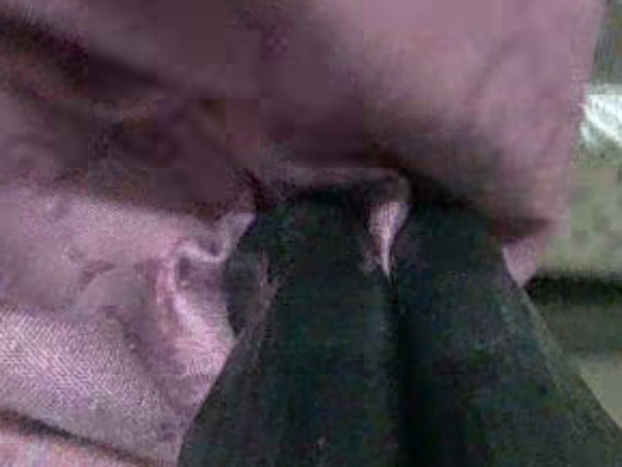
Depth comparison of pixel (485, 104) and pixel (57, 437): the farther is pixel (57, 437).
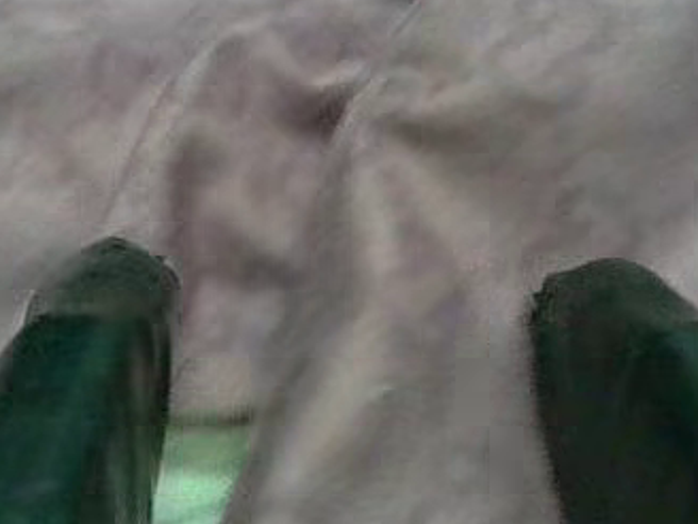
Depth comparison of pixel (450, 482) and pixel (599, 20): the farther is pixel (599, 20).
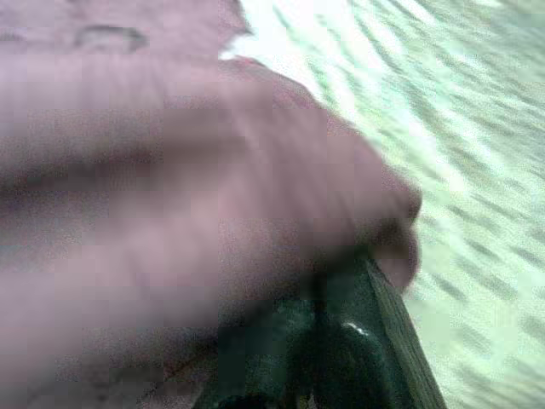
Depth comparison of pixel (409, 108) and pixel (253, 315): the farther is pixel (409, 108).
